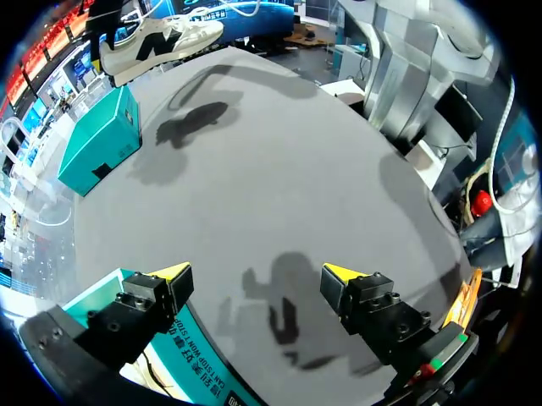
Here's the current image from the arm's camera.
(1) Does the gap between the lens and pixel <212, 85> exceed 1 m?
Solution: No.
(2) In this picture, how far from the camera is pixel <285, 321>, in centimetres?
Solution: Somewhere near 24.7 cm.
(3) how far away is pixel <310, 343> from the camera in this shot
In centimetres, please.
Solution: Somewhere near 22.5 cm.
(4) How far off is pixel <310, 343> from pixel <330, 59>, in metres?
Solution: Approximately 3.458 m.
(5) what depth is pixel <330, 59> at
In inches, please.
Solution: That's 85.7 in.
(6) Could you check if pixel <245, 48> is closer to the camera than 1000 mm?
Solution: No.
